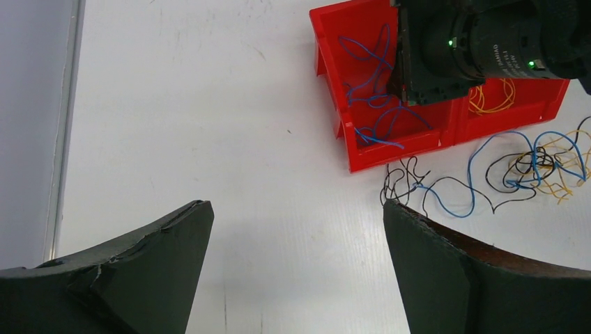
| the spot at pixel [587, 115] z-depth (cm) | 36.0 |
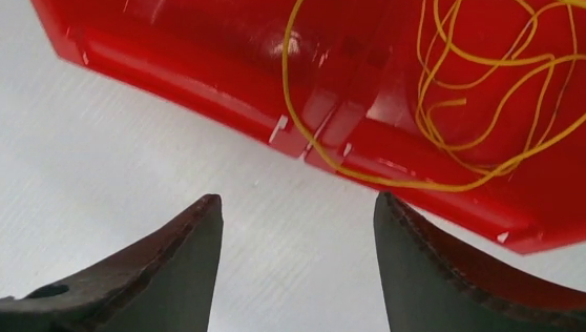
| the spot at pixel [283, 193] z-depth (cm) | 24.8 |
